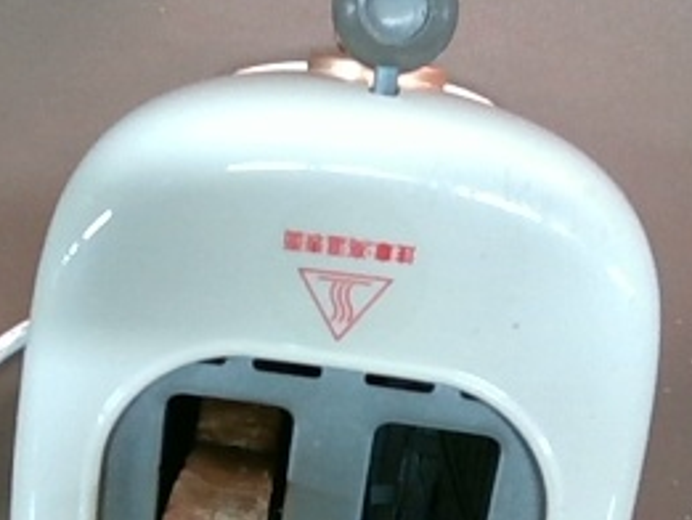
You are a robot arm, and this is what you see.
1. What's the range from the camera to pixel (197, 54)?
34.7 cm
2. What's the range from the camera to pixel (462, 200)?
19.1 cm
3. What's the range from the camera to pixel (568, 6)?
34.5 cm
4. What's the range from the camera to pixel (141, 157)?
19.3 cm
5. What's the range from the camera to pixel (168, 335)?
19.4 cm
